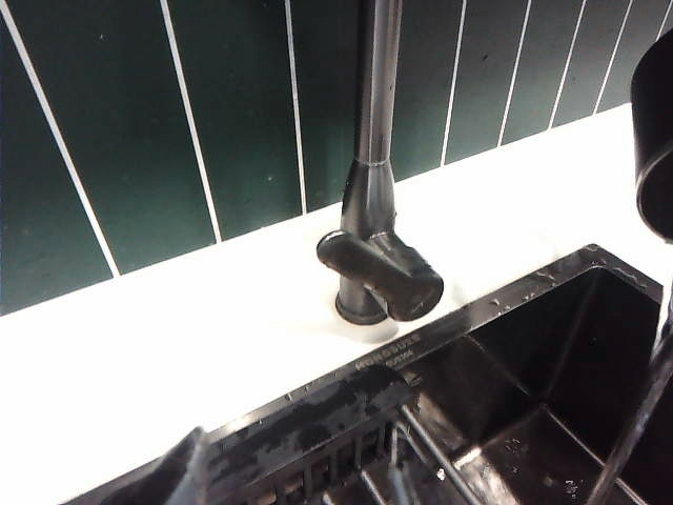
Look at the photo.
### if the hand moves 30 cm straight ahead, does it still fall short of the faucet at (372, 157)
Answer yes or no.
no

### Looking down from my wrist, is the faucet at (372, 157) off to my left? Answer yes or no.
no

